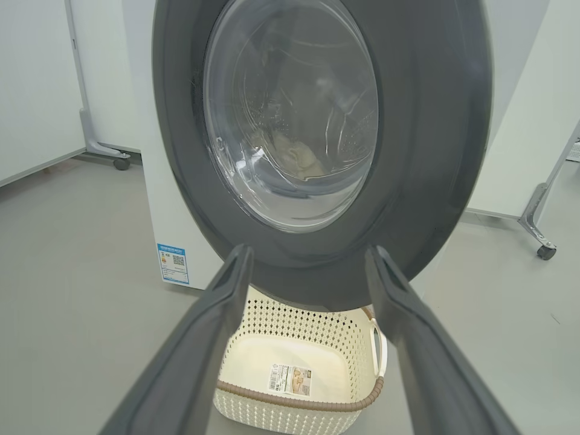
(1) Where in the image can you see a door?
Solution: (435, 151)
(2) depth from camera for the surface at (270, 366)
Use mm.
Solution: 560
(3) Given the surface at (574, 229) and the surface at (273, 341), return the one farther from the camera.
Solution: surface at (574, 229)
